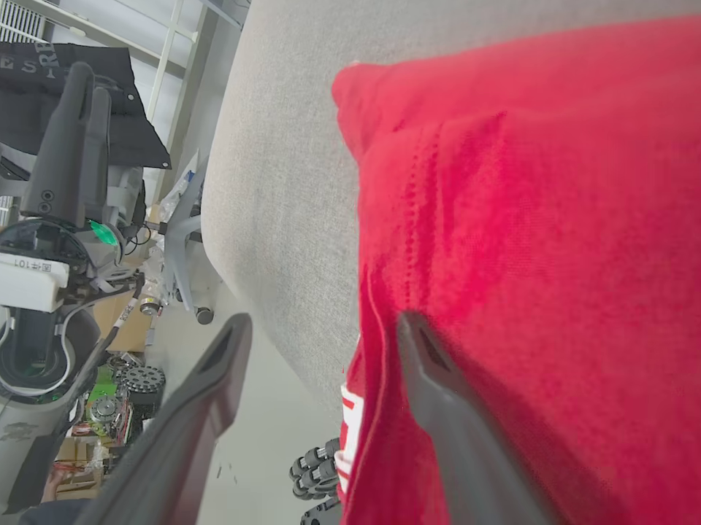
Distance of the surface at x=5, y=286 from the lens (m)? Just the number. 0.146
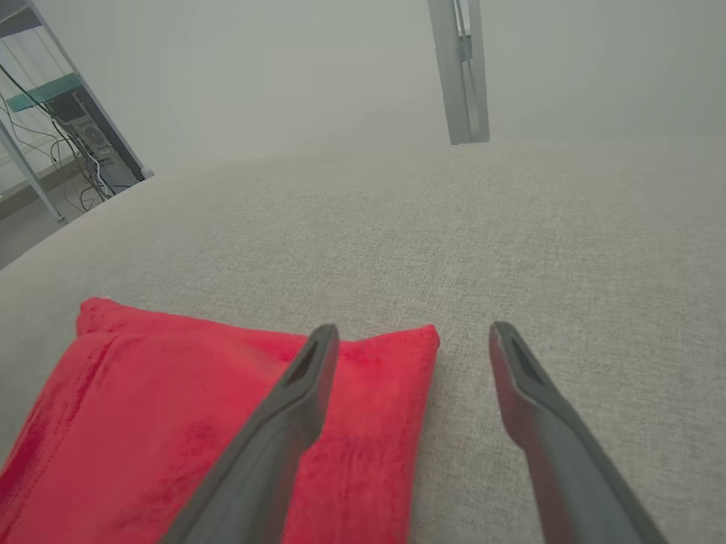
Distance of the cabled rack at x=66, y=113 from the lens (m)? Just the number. 1.289
